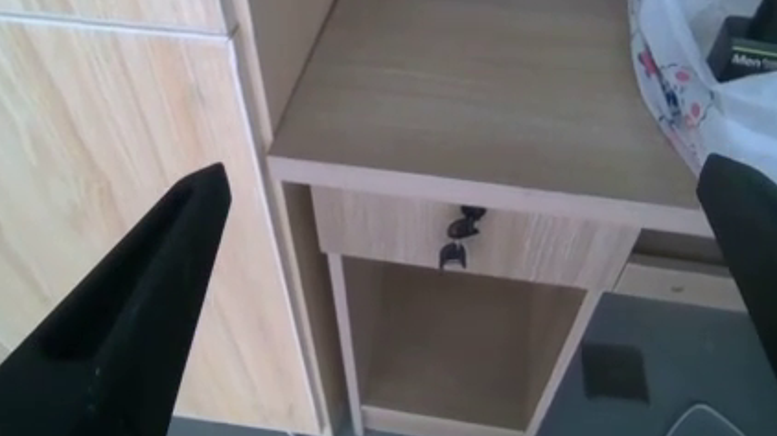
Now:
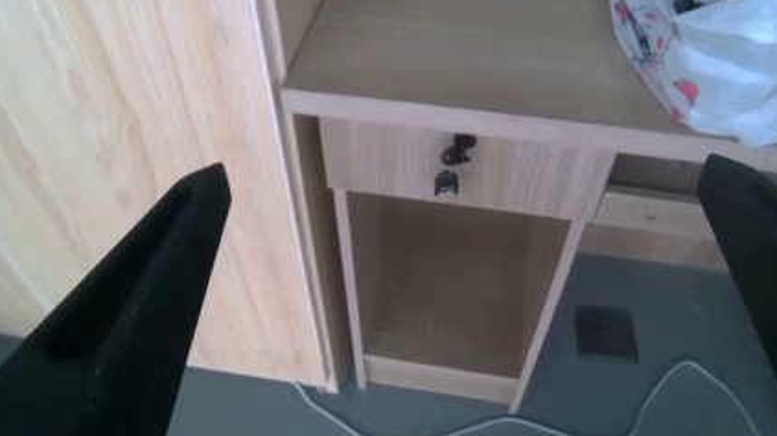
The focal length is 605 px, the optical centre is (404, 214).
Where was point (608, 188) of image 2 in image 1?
[631, 259]
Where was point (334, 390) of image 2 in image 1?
out of view
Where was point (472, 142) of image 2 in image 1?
[481, 213]
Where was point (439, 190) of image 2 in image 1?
[444, 261]
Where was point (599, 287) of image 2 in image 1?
[609, 326]
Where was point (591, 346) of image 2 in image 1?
[600, 389]
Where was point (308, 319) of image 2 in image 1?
[301, 377]
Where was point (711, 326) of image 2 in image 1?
[725, 366]
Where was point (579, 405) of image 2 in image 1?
out of view
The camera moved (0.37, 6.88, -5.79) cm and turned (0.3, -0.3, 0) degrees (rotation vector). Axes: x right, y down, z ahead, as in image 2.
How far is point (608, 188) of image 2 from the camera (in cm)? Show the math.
Same point in image 1: (631, 259)
Lens distortion: small
Without the rotation = (631, 259) rotated by (-0.3, 0.3, 0) degrees = (635, 262)
Parallax in y = 262 - 188 = 74 px
Pixels from centre = 262 - 214 = 48 px
Depth = (focal length * move down - pixels from centre * move ahead) / parallax = (605 * 6.88 - 48 * (-5.79)) / 74 = (4162.4 - (-277.92)) / 74 = 4440.32 / 74 = 60.0 cm
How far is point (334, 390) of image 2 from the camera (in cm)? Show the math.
Same point in image 1: out of view, so can't triangulate
Depth: about 102.1 cm
